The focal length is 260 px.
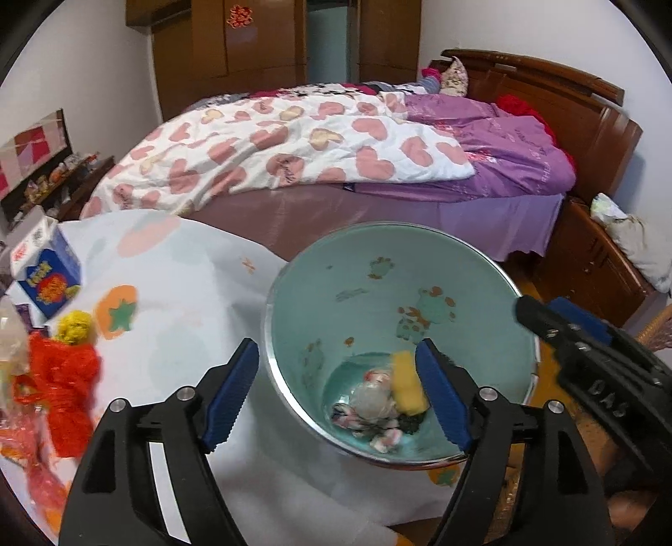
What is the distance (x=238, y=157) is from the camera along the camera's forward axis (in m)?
0.62

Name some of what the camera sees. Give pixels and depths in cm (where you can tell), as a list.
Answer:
- bed [294,147]: 65.2 cm
- blue carton [51,282]
- yellow tuft [76,326]
- yellow sponge [408,382]: 29.4 cm
- desk [189,273]: 19.0 cm
- bin [378,273]: 29.5 cm

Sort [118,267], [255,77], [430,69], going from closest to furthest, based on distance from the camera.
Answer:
[118,267] → [430,69] → [255,77]

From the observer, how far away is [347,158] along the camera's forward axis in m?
0.66

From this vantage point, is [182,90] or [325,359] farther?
[182,90]

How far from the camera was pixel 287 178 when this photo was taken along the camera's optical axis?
639 millimetres

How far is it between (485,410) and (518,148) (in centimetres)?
97.5

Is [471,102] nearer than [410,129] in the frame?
No

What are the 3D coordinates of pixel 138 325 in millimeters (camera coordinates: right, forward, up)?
(-150, 152, -37)

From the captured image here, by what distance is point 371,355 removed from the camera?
15.28 inches

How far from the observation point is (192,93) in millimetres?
2444

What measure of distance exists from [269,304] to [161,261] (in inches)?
4.55

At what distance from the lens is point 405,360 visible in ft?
1.05

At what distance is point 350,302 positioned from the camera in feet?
1.03

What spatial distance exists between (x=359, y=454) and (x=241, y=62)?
3400mm

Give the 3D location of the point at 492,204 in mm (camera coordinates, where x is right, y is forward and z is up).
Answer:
(508, 713, 233)

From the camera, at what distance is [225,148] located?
2.057 feet

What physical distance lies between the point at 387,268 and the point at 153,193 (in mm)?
724
